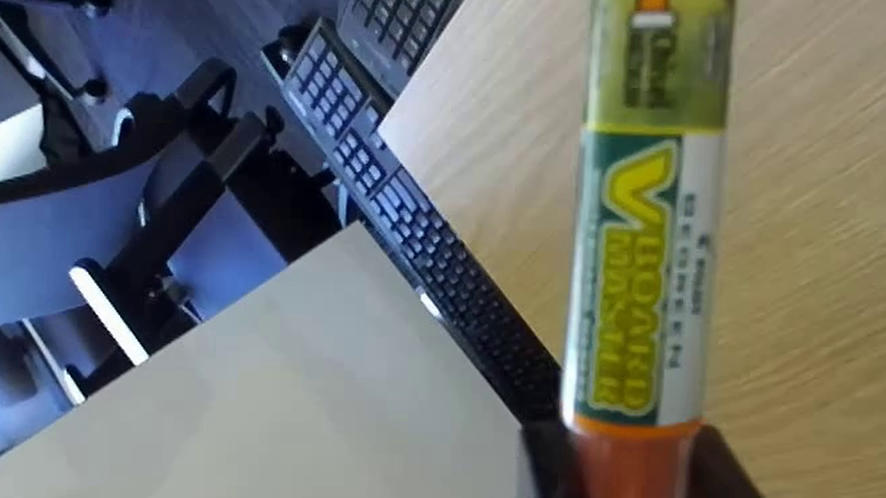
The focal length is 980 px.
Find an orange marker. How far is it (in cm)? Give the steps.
Position in the image: (650, 208)
Edge pixels: (575, 232), (714, 242)
Span in the image = √((714 - 575)² + (242 - 232)²) = 139 px
True span ≈ 2.0 cm
Distance = focal length · true span / span in the image = 980 · 2.0 / 139 = 14.1 cm
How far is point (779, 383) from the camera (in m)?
0.552
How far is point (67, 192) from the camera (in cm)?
138.4
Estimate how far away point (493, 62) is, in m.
0.563
